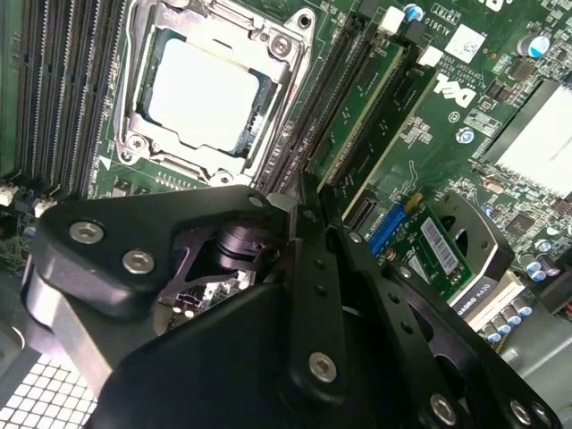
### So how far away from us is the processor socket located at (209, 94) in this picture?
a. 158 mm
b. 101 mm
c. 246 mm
a

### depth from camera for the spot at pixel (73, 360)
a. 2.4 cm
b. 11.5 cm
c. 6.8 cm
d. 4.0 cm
c

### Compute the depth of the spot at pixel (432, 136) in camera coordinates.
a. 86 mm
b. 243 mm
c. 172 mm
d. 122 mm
c

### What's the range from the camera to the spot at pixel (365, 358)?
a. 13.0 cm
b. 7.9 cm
b

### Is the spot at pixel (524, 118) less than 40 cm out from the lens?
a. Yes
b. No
a

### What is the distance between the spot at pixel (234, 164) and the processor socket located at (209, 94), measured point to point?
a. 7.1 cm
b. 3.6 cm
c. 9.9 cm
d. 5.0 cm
b

